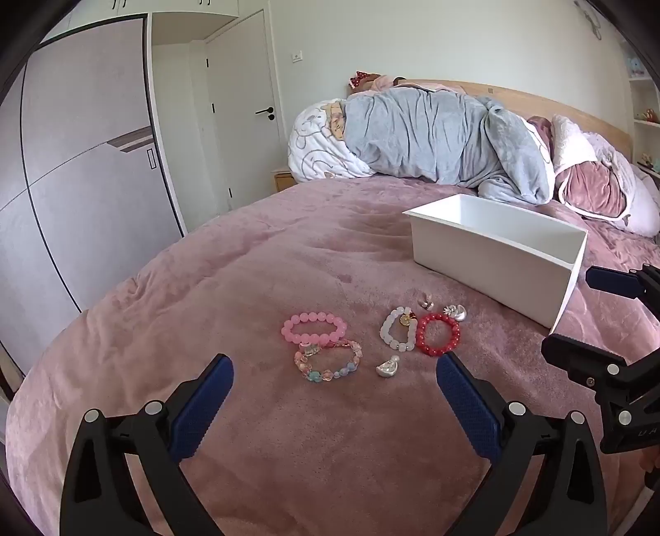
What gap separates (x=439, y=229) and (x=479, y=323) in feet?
0.512

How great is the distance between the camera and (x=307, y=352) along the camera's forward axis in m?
0.291

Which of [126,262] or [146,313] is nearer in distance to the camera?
[146,313]

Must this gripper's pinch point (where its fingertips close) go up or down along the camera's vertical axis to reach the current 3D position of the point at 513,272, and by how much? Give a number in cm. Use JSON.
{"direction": "up", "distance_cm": 5.1}

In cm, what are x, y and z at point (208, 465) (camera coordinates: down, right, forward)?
(17.0, -11.7, 17.4)

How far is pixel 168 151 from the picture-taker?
1.685 metres

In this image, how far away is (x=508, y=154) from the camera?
0.596m

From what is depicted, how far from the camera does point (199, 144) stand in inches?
76.44

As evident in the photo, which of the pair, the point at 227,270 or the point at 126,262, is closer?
the point at 227,270

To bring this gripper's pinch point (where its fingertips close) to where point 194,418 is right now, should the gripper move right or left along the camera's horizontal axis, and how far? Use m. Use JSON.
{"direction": "left", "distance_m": 0.046}

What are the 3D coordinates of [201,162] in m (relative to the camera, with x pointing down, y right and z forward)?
(-1.212, -1.288, 2.052)

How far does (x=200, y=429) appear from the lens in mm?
70

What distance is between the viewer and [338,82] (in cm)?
130.6

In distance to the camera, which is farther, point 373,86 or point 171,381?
point 373,86

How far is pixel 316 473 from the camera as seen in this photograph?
0.170 m

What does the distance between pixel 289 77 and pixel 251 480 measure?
2155 millimetres

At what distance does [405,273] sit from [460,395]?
33.9cm

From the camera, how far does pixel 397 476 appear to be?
16.0 centimetres

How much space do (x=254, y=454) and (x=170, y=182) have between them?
1.767 metres

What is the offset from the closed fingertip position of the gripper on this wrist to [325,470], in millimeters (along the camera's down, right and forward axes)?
(121, -6, 42)

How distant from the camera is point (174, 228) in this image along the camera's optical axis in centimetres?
148.5

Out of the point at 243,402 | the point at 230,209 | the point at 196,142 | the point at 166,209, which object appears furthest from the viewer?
the point at 230,209

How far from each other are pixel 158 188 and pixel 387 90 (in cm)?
146.8

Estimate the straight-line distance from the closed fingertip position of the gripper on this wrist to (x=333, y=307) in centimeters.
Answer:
22.3

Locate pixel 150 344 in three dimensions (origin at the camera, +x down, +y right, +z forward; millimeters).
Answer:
(87, -268, 296)

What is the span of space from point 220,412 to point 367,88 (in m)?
1.638

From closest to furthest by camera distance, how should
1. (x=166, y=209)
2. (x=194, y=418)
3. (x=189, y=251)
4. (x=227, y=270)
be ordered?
(x=194, y=418)
(x=227, y=270)
(x=189, y=251)
(x=166, y=209)
